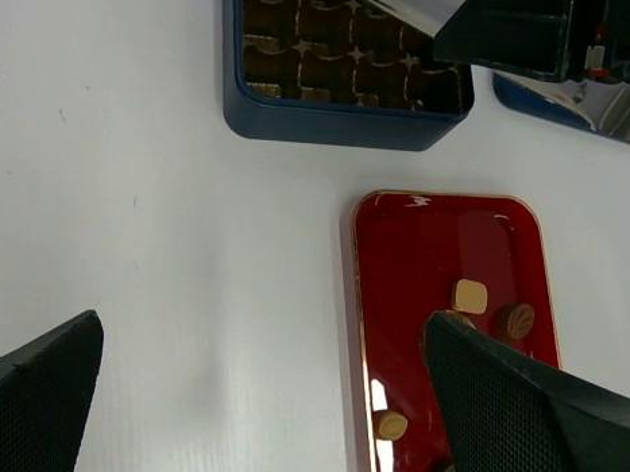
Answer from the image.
Tell me the distance between the camera and point (39, 61). Report lengths in centimetres. Just the number.
37.2

Estimate how far from the lens point (107, 47) is. Report lengths in centimetres. Just the number.
39.0

Estimate the real-world distance between point (451, 173) and point (29, 30). Report lengths in centimetres. Just the number.
34.7

